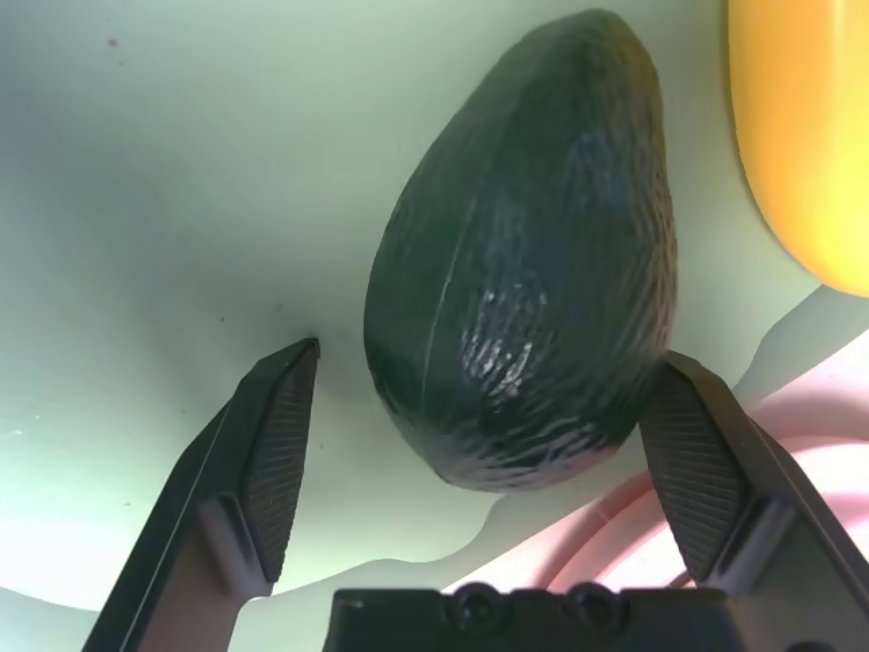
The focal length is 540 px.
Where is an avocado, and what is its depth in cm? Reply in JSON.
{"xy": [520, 302], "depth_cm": 8.8}
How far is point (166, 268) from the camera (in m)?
0.12
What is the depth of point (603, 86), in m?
0.09
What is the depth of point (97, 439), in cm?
12.9
